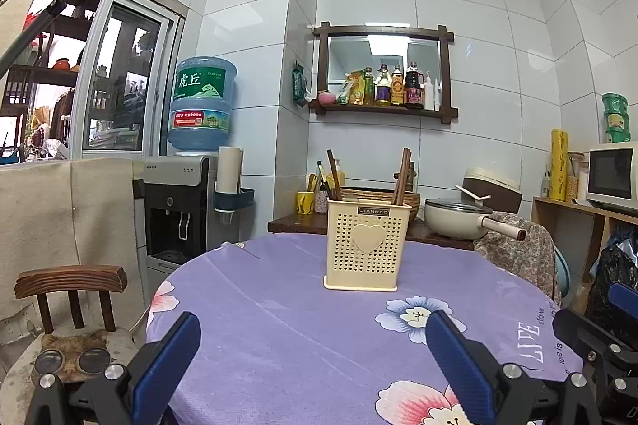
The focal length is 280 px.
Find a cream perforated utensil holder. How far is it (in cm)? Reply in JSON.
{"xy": [367, 250], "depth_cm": 45.9}
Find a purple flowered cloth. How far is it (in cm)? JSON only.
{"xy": [313, 347], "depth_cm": 30.5}
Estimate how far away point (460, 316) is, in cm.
36.3
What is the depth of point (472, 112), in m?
1.164
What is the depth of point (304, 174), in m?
1.426
